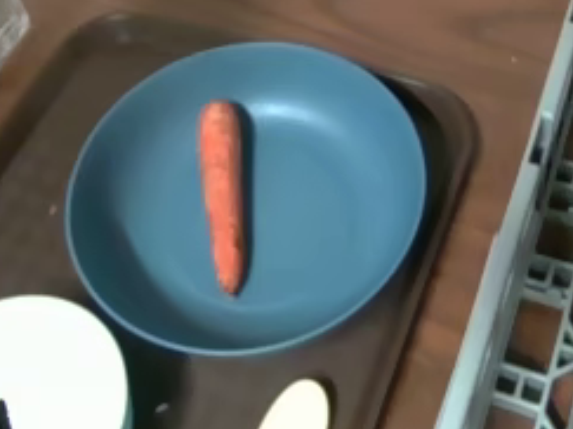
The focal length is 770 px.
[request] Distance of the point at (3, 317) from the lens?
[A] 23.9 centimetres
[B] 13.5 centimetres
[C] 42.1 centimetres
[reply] C
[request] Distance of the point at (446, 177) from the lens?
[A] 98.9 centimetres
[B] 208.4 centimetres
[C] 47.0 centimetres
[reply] C
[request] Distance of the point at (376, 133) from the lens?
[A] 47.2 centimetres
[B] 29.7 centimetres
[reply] A
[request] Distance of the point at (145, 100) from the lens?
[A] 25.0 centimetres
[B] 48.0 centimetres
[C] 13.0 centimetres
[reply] B
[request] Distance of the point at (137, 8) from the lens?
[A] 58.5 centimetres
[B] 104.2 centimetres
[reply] A
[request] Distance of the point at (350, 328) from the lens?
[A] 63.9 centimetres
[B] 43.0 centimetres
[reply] B
